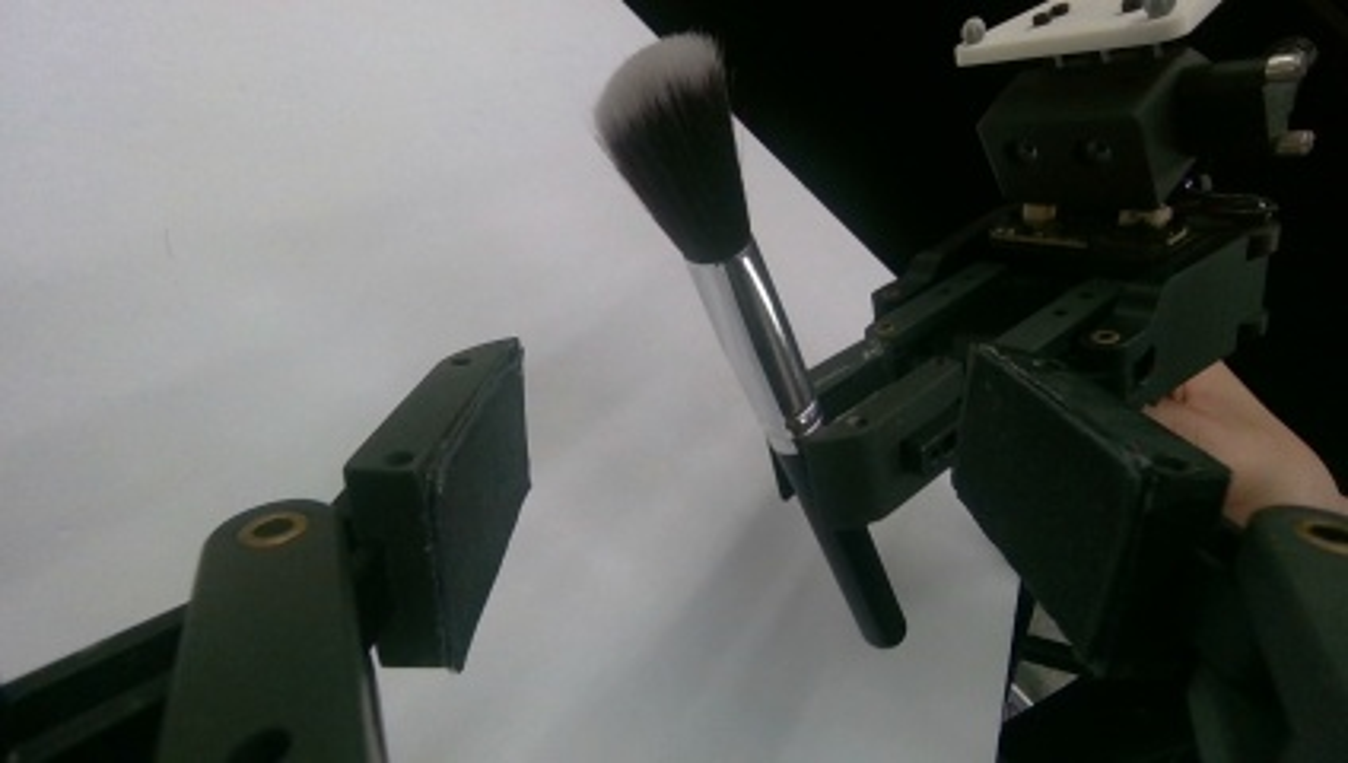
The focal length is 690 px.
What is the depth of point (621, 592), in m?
0.224
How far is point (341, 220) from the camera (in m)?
0.246
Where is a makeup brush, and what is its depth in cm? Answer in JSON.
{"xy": [662, 109], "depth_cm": 10.6}
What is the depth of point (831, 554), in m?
0.158
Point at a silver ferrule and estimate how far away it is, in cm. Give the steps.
Location: (732, 281)
Edge pixels: (730, 362), (792, 337)
Size in pixels = sqrt((792 - 730)^2 + (362 - 337)^2) = 67 px
Real size: about 1.3 cm
Distance = focal length * real size / size in pixels = 690 * 1.3 / 67 = 13.4 cm
